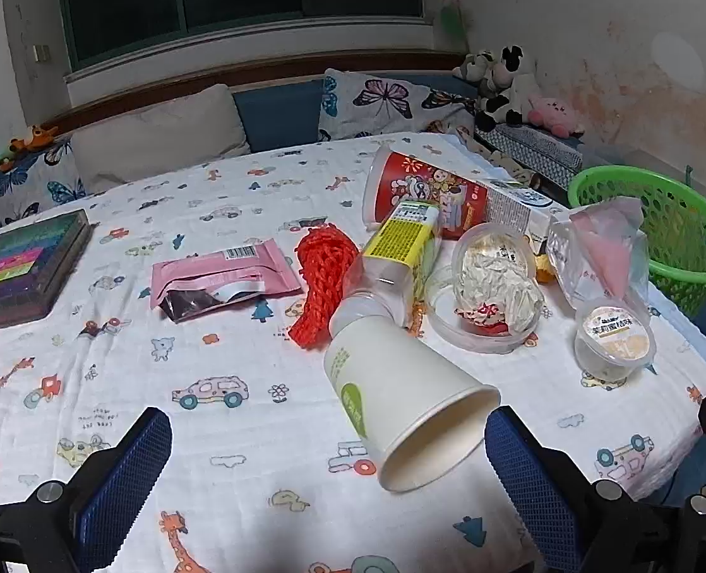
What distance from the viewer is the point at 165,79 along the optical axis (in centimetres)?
158.2

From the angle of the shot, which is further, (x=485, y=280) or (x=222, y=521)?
(x=485, y=280)

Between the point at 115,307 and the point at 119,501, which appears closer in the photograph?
the point at 119,501

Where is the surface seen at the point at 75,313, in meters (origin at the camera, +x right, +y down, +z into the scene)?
(-0.281, 0.025, 0.322)

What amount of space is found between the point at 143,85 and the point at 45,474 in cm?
195.1

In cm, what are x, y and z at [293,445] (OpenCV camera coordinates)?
(-3.4, 9.3, 21.3)

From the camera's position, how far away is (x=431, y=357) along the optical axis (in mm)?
193

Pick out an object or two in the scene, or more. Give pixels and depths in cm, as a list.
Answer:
- plastic bag (604,250): 26.6 cm
- printed tablecloth (230,471): 19.7 cm
- red snack tub (426,194): 35.7 cm
- pink wrapper (225,275): 31.0 cm
- white paper cup (402,401): 16.6 cm
- yellow-labelled bottle (402,245): 28.4 cm

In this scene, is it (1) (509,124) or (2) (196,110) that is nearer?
(2) (196,110)

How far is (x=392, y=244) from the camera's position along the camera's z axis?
28.6 cm

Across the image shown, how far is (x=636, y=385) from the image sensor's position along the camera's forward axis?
22.8cm

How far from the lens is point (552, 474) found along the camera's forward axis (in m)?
0.073

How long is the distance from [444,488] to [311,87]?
4.583 ft

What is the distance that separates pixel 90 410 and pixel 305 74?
161.7 cm

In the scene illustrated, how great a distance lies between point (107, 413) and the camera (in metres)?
0.225

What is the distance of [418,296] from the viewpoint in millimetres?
293

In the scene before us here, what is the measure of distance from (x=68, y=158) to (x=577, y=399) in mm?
1502

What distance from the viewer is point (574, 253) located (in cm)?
27.8
